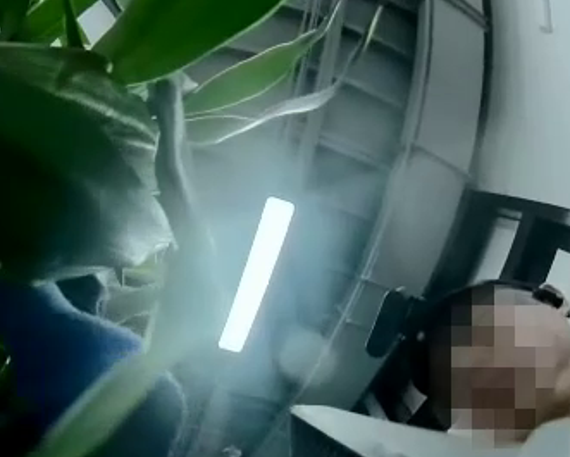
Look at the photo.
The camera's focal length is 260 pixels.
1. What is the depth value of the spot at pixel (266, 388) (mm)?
2441 millimetres
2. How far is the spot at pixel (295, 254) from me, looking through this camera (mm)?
2245 millimetres
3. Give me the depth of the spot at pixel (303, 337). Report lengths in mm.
2400 millimetres
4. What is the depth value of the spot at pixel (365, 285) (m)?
1.981 metres
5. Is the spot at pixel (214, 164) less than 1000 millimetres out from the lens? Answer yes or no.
No
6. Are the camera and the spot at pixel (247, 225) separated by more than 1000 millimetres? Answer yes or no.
Yes
